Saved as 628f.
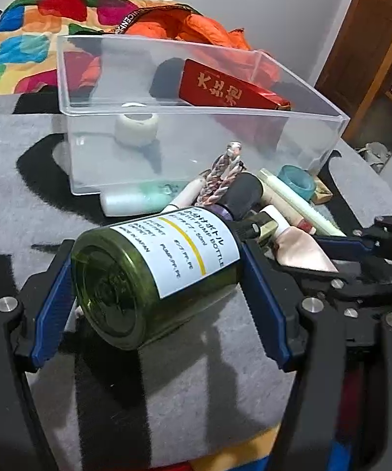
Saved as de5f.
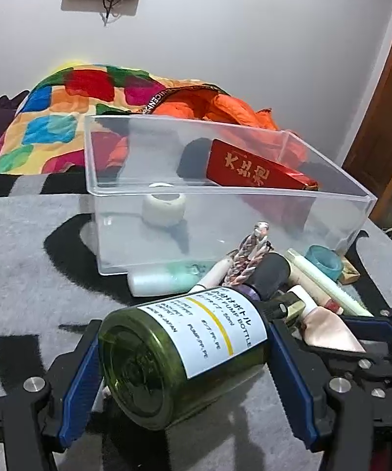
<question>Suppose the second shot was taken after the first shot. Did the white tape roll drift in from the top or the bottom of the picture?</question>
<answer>the top</answer>
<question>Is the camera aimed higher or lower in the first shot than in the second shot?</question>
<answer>lower</answer>
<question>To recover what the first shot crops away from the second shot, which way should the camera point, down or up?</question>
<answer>up</answer>
